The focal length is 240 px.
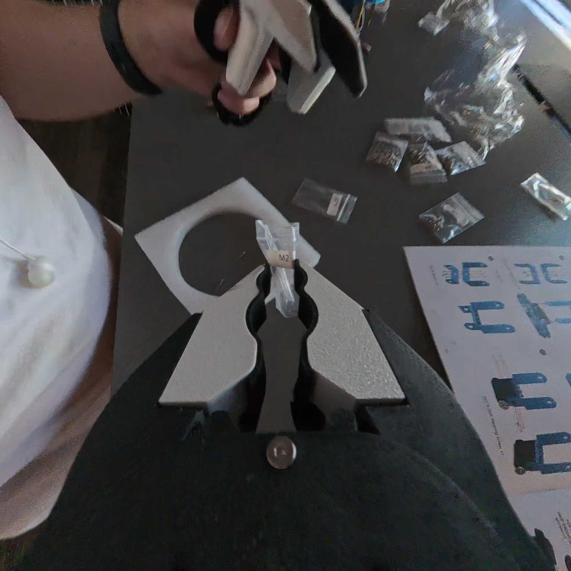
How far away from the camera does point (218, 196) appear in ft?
0.758

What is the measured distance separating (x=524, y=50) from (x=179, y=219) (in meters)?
0.670

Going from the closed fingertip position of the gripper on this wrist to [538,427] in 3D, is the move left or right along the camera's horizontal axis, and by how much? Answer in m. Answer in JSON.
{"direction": "right", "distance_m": 0.193}

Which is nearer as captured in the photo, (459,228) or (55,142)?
(459,228)

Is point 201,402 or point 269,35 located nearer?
point 201,402

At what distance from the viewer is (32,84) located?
21.3 centimetres

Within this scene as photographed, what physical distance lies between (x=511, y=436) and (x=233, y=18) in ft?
1.090

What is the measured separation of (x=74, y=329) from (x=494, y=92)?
56.5 cm

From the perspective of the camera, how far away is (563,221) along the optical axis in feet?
0.919

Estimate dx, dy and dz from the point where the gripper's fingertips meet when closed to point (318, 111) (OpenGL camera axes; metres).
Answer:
(0.044, 0.212, -0.157)

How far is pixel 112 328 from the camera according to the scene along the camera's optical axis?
202 millimetres

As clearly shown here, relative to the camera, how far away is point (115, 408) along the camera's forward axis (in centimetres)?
6.2

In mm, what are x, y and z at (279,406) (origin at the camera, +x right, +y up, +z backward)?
(-5, -91, -179)

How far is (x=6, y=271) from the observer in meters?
0.139

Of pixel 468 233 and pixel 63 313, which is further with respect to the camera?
pixel 468 233

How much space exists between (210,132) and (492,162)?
0.353 metres

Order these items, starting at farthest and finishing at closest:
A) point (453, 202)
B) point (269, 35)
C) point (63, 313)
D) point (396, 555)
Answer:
1. point (453, 202)
2. point (63, 313)
3. point (269, 35)
4. point (396, 555)

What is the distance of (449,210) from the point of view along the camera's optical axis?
268mm

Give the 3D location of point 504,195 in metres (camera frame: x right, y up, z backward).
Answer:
(0.262, 0.108, -0.287)

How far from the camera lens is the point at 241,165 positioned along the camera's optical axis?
26.4 centimetres

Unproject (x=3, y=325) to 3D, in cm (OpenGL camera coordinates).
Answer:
(-15.7, -2.2, -13.3)

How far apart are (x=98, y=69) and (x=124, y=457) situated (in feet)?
0.971

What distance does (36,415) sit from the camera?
6.33 inches

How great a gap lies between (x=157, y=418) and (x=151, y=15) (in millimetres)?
268

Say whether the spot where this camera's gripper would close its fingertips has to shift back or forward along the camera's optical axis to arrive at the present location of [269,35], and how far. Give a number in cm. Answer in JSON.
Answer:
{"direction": "back", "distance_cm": 2.4}

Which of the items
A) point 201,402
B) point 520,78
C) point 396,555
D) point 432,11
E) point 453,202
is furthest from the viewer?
point 432,11

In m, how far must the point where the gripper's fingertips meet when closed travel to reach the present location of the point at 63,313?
0.154
